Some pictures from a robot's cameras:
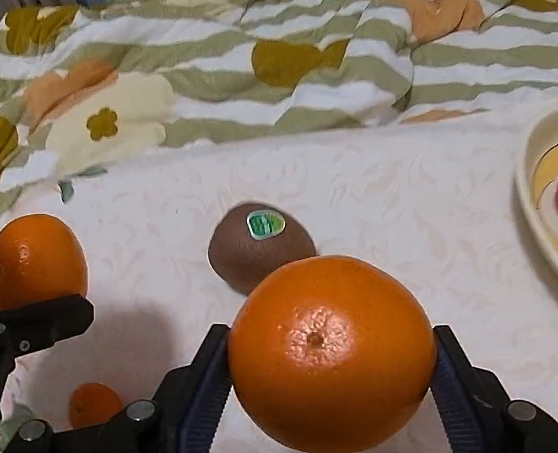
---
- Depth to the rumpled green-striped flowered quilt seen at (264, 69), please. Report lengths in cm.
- approx. 63.9 cm
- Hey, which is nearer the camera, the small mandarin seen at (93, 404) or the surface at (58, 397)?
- the small mandarin seen at (93, 404)
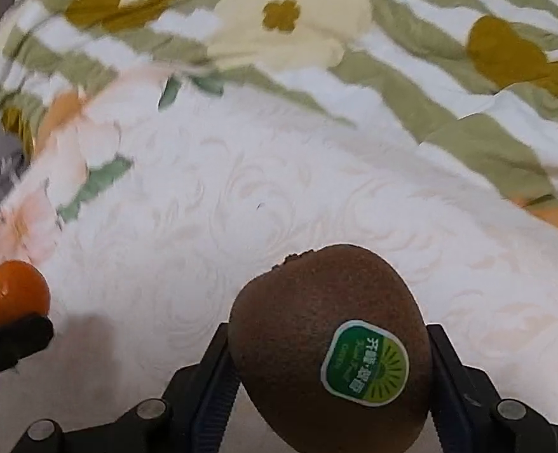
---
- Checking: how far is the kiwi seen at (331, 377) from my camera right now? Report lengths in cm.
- approx. 8.2 cm
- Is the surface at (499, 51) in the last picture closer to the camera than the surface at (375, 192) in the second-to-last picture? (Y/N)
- N
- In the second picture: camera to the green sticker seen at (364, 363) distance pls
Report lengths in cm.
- approx. 8.2 cm
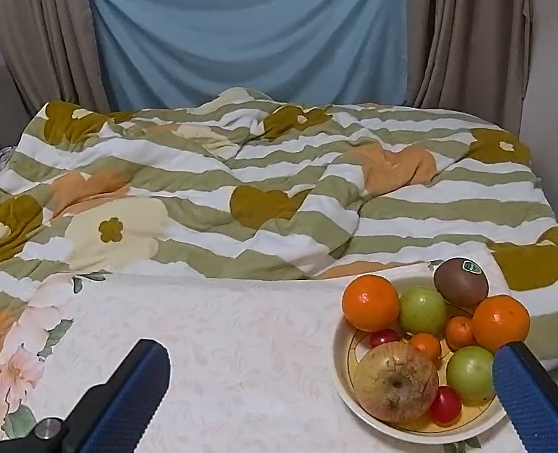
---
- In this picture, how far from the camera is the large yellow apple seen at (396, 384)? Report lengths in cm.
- approx. 28.6 cm
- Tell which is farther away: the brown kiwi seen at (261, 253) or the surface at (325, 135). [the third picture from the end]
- the surface at (325, 135)
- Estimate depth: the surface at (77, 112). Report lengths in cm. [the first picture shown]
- approx. 67.9 cm
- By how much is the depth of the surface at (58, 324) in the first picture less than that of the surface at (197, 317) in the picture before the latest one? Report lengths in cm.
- 6.2 cm
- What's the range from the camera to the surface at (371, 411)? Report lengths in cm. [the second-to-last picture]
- approx. 8.1 cm
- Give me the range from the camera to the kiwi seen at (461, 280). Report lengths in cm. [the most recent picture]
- approx. 35.3 cm
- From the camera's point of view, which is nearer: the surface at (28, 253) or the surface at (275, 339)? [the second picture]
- the surface at (275, 339)
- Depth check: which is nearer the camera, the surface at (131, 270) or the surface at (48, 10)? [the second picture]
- the surface at (131, 270)
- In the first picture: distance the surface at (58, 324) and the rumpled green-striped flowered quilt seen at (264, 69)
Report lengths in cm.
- approx. 59.2 cm
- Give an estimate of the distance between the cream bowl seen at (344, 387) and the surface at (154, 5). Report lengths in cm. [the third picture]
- approx. 160.0 cm
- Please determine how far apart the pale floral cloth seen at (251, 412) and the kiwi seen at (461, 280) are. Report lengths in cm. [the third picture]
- approx. 24.4 cm
